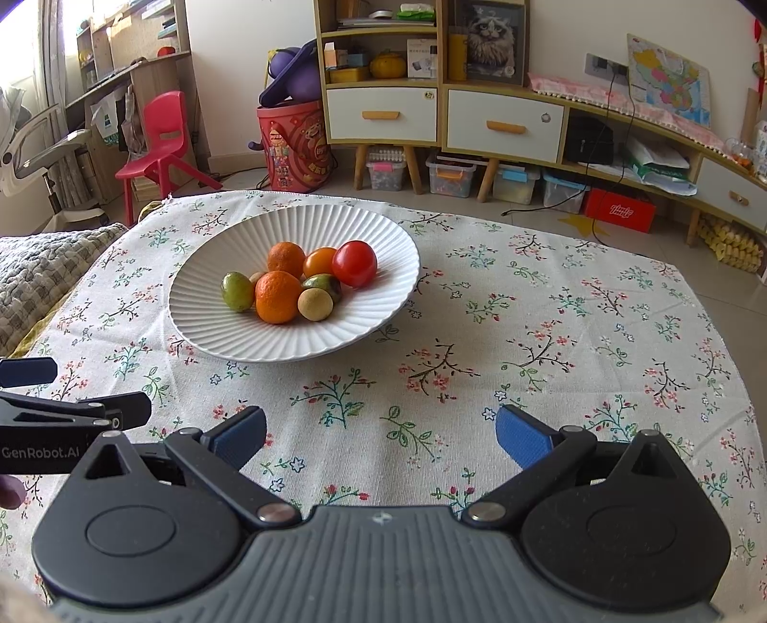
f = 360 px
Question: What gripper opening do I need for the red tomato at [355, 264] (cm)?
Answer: My estimate is 3.6 cm.

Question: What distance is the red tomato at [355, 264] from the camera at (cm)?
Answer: 27.7 cm from the camera.

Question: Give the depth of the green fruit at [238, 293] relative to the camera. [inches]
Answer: I'd say 10.6 in.

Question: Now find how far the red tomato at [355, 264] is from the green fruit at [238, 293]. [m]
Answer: 0.096 m

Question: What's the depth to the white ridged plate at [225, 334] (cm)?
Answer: Estimated at 24.4 cm.

